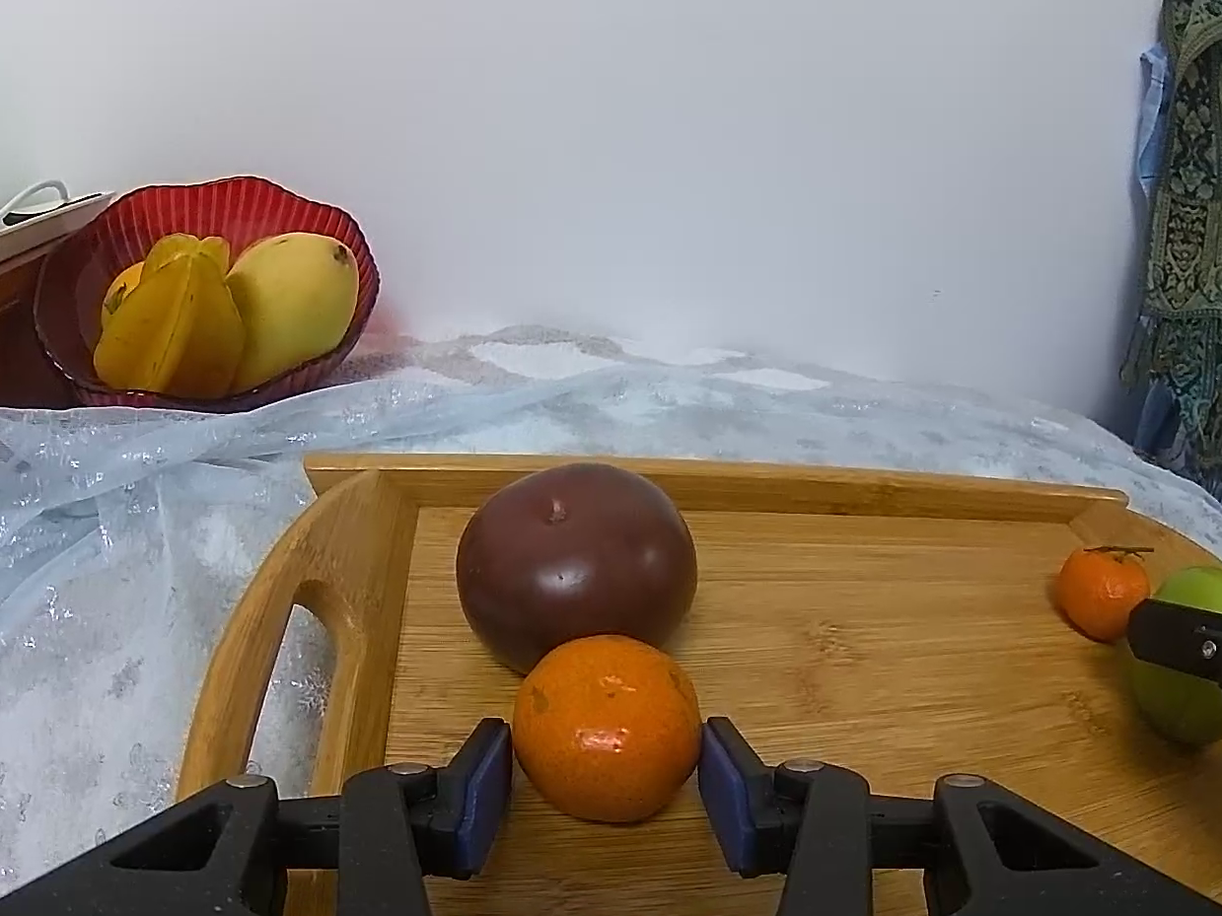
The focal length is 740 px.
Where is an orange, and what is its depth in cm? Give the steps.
Position in the image: (609, 711)
Edges: (606, 635), (606, 821)
Apparent size = 821 - 635 = 186 px
True size ≈ 4.1 cm
Distance from the camera = focal length * true size / apparent size = 740 * 4.1 / 186 = 16.3 cm
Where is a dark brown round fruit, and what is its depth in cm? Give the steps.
Position in the image: (575, 551)
Edges: (456, 586), (692, 540)
Apparent size = sqrt((692 - 456)^2 + (586 - 540)^2) = 240 px
True size ≈ 6.5 cm
Distance from the camera = focal length * true size / apparent size = 740 * 6.5 / 240 = 20.0 cm
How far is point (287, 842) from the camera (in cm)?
9.3
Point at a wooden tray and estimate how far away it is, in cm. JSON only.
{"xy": [871, 622], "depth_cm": 23.8}
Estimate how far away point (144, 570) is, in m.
0.231
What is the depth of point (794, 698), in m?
0.206
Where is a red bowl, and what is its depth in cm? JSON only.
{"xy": [242, 208], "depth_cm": 42.8}
